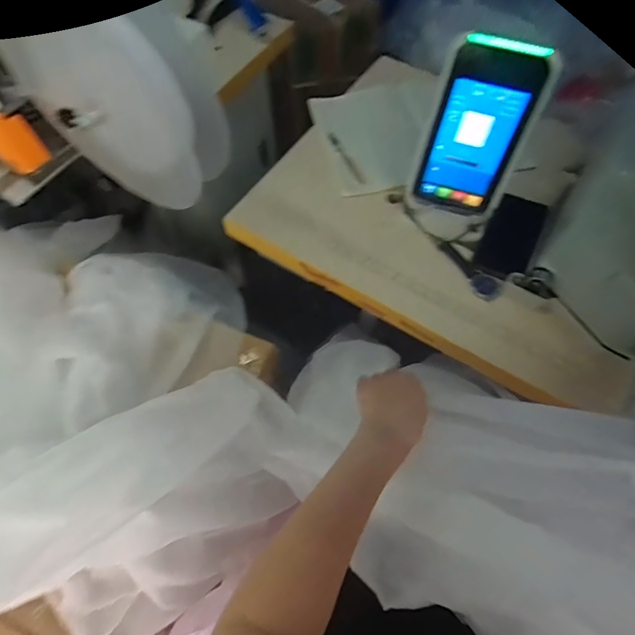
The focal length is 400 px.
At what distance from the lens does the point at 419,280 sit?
0.574 meters

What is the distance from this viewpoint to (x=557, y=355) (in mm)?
536

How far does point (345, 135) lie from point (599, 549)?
0.683 metres

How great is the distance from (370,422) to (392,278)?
24.3cm

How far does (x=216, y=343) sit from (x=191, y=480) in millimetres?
237

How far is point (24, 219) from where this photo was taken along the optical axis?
1.032 m

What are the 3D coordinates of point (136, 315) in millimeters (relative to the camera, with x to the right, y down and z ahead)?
(-334, -3, 732)

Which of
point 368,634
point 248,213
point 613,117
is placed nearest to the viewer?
point 368,634

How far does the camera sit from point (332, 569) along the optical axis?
0.343m

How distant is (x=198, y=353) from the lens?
28.76 inches

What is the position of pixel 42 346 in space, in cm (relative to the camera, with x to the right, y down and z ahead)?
(-44.7, 4.7, 64.2)

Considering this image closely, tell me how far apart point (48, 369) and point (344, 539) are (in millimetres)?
535

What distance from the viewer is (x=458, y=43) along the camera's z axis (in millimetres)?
459

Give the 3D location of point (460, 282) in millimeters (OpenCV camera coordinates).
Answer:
(209, -51, 578)

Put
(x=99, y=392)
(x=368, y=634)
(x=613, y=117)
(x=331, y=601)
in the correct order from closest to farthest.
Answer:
1. (x=331, y=601)
2. (x=368, y=634)
3. (x=613, y=117)
4. (x=99, y=392)

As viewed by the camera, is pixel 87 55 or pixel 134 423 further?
pixel 134 423

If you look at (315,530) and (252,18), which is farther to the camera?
(252,18)

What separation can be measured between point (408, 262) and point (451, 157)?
0.152 m

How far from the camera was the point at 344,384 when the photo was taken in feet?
1.980

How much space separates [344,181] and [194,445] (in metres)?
0.496

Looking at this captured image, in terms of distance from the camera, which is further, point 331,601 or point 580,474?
point 580,474

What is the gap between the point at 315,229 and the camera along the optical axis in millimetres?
659

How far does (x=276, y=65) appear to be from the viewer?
3.111 ft
